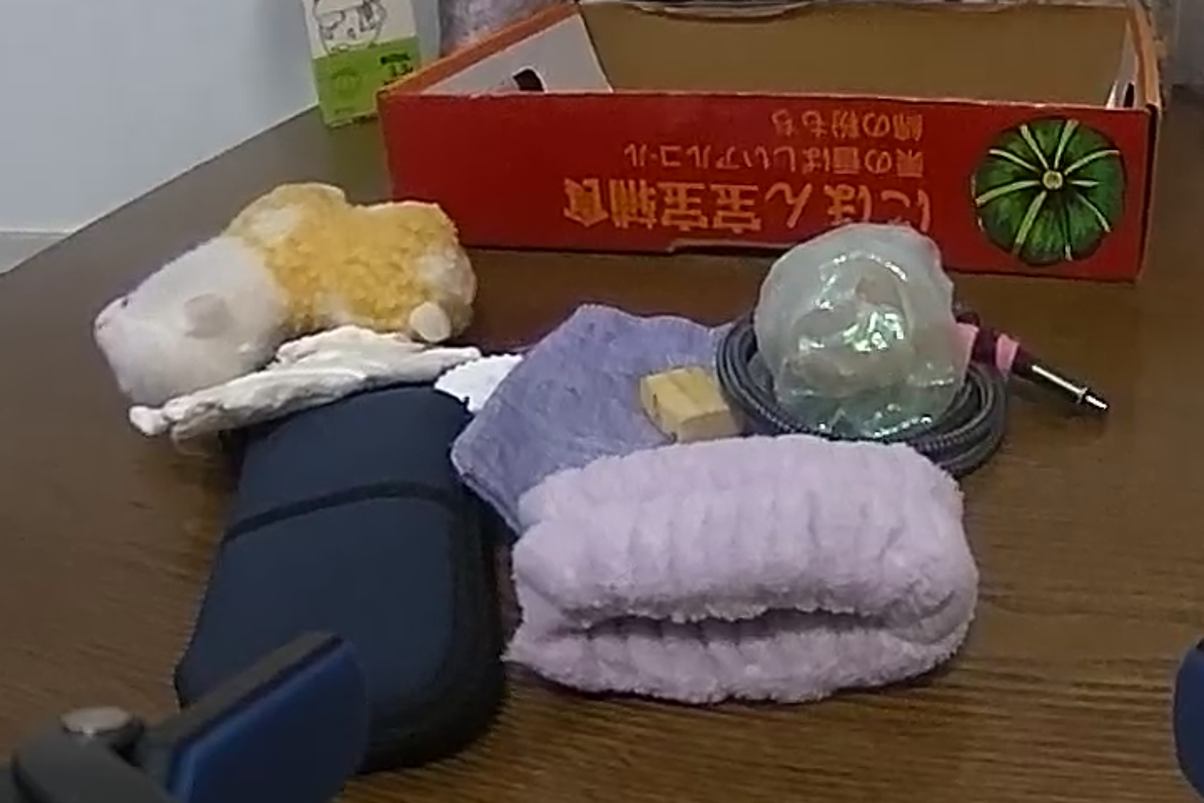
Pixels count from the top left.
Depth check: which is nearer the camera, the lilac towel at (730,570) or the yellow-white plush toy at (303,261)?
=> the lilac towel
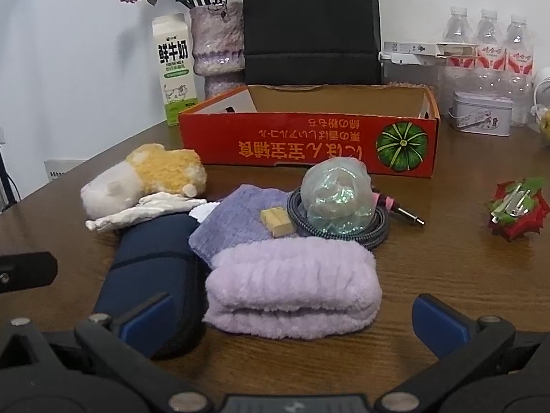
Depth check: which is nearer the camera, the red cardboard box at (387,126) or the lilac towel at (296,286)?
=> the lilac towel
